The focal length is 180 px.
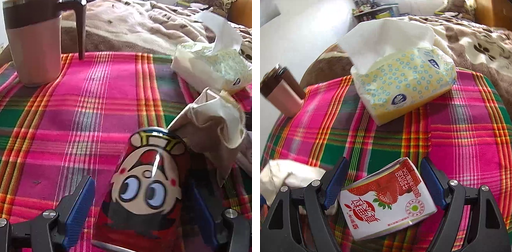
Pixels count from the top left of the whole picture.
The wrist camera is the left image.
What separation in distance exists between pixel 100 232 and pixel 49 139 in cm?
11.6

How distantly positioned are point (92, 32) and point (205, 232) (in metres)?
0.527

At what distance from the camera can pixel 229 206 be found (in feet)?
0.422

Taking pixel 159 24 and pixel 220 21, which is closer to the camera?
pixel 220 21

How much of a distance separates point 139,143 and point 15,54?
0.703ft

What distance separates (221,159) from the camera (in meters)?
0.099

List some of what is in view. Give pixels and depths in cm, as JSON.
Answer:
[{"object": "red cartoon can", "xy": [146, 195], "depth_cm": 9.0}]

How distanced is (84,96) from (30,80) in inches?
3.70

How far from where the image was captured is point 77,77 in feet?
0.814

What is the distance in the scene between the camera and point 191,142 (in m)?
0.113

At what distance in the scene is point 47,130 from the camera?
17.7cm

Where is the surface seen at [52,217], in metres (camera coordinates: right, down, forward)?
(-0.036, 0.043, 0.072)

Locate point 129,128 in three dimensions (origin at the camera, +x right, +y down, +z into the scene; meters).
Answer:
(0.004, 0.002, 0.187)

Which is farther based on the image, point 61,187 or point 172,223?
point 61,187

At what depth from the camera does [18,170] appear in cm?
14.1

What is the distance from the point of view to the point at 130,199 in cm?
9.0

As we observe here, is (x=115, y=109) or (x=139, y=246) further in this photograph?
(x=115, y=109)

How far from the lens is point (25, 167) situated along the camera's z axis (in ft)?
0.475
